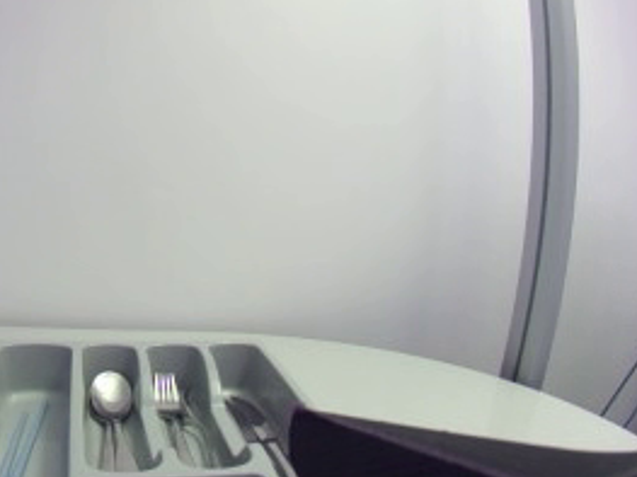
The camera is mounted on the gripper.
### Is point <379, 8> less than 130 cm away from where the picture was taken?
Yes.

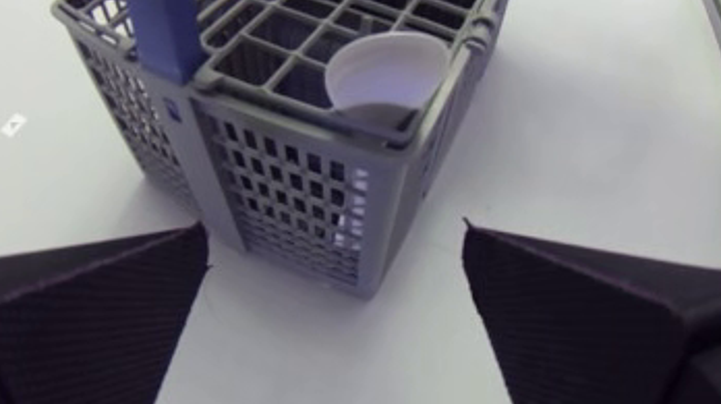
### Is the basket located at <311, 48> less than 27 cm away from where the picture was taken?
Yes.

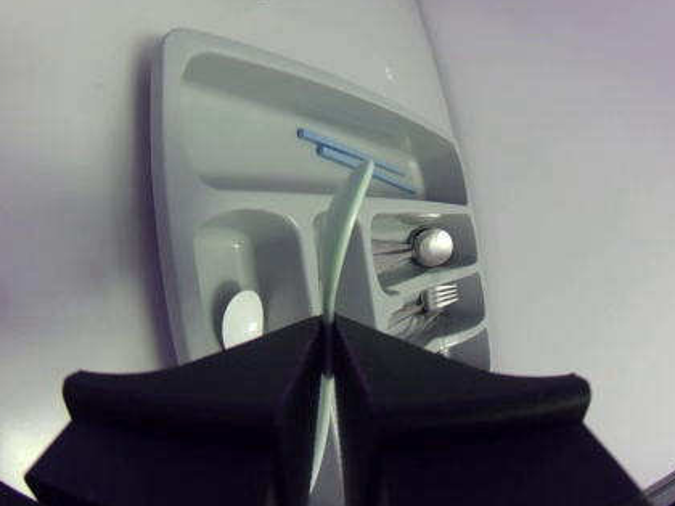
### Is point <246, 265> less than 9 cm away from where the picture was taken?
No.

